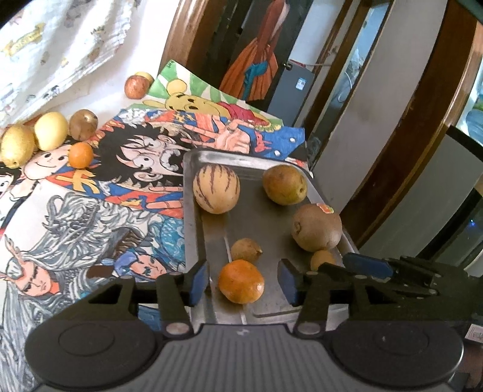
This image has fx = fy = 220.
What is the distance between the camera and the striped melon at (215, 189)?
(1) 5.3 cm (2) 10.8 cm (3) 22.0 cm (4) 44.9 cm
(3)
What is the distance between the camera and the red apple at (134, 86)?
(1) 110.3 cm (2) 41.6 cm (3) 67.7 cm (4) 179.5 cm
(2)
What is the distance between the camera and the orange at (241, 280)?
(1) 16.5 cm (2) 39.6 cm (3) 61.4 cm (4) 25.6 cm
(1)
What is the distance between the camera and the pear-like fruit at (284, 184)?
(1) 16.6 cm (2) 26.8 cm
(2)
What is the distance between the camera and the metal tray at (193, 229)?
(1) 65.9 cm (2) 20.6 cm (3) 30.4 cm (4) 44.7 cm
(2)
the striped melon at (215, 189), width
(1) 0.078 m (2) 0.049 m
(2)
